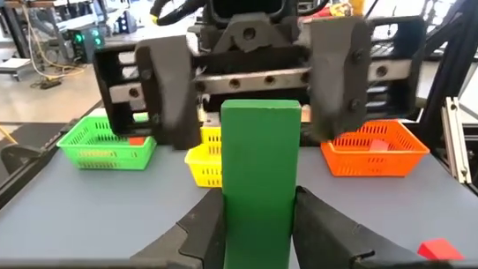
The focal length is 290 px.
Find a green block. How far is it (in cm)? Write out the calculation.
Pixel: (260, 126)
Edge pixels: (225, 199), (294, 199)
Span in the image = 294 − 225 = 69 px
Actual span ≈ 2.3 cm
Distance = focal length × actual span ÷ span in the image = 290 × 2.3 ÷ 69 = 9.7 cm
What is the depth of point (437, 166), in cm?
49.9
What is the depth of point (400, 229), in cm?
37.7
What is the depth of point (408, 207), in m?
0.412
